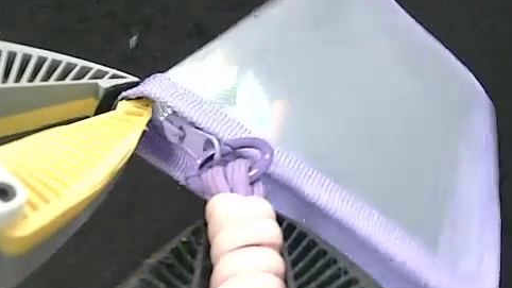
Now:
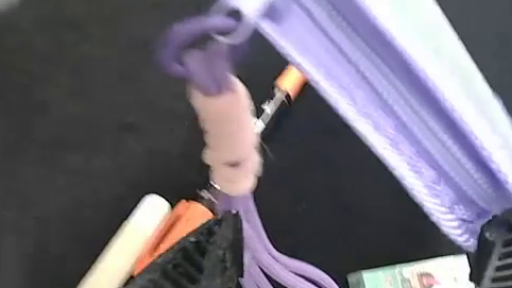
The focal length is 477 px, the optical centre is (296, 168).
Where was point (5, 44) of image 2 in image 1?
hidden
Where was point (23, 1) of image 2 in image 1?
hidden
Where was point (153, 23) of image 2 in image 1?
hidden
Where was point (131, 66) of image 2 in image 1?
hidden
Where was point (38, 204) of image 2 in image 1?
out of view
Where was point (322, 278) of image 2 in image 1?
out of view
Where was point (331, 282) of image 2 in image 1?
out of view
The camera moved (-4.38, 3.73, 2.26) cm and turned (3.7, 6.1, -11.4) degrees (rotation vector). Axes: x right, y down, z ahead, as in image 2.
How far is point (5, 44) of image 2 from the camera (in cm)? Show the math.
Same point in image 1: hidden, so can't triangulate
Depth ≈ 19.9 cm
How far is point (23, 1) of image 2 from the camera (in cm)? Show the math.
Same point in image 1: hidden, so can't triangulate
Depth ≈ 20.9 cm
